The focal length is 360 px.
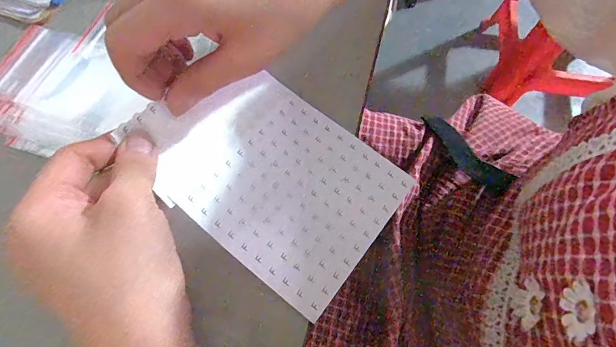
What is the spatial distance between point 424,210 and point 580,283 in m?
0.198

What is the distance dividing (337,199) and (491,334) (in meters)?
0.156

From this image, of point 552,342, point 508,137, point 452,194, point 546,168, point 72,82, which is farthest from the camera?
point 508,137

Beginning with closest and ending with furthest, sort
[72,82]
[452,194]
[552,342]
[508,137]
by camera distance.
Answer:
[552,342]
[72,82]
[452,194]
[508,137]

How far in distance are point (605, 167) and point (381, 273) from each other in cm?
22.8

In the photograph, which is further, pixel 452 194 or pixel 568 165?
pixel 452 194

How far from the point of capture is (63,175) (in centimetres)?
18.6

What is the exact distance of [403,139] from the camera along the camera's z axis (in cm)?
43.5

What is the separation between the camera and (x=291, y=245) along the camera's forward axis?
24.2 centimetres

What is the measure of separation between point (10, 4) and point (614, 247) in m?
0.476

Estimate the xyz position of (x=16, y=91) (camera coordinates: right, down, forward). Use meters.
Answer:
(-0.227, -0.064, 0.282)

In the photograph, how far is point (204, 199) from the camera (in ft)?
0.772

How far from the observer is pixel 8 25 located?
0.320m

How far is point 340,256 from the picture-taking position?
9.62 inches

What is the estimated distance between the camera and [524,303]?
22.4 cm

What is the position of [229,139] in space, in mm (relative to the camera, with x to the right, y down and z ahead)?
(-55, -24, 254)

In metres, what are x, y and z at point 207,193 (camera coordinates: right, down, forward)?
(-0.066, 0.013, 0.238)

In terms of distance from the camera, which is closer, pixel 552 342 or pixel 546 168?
pixel 552 342

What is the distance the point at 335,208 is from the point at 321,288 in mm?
55

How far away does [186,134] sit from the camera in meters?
0.242

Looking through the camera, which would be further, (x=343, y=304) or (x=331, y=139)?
(x=343, y=304)

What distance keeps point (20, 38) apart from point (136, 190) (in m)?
0.244

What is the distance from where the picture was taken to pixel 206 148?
0.246m
